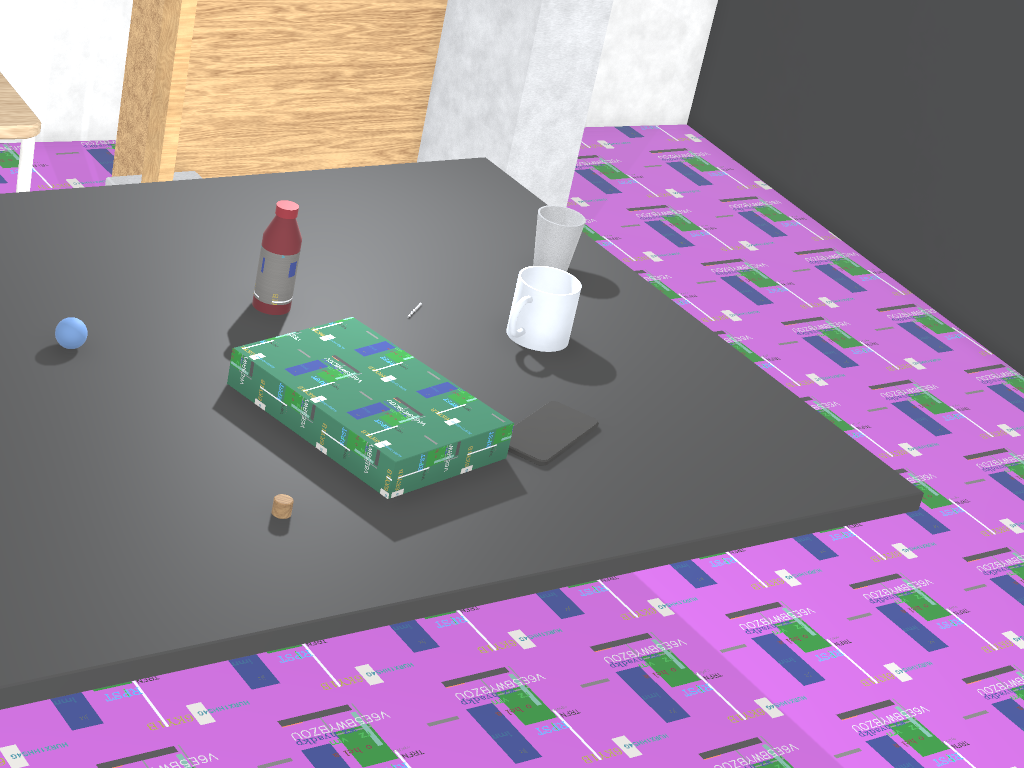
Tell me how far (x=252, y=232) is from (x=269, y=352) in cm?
46.2

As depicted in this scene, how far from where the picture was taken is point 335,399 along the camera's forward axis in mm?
2658

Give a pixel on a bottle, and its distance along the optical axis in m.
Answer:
(278, 261), 2.899 m

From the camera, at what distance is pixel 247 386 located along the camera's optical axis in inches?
107.01

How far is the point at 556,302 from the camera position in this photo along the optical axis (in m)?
2.96

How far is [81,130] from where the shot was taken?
559.6 cm

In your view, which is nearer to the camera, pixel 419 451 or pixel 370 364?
pixel 419 451

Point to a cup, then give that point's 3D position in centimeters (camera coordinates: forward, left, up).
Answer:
[557,236], at (317.6, -6.6, 21.4)

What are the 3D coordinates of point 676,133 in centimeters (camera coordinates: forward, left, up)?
(651.6, -49.0, 74.5)

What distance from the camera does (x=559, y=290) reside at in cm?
304.3

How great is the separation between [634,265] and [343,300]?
2.66m

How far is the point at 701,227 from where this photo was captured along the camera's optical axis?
591.8cm

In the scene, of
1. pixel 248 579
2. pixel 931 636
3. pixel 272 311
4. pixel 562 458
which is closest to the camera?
pixel 248 579

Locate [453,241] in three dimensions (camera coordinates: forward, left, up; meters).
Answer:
(3.260, 0.087, 0.212)

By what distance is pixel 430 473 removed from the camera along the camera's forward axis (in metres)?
2.62

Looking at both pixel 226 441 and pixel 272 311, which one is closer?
pixel 226 441

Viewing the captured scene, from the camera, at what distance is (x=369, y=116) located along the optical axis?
5328 millimetres

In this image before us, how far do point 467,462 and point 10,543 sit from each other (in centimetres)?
58.2

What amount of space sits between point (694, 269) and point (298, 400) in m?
3.11
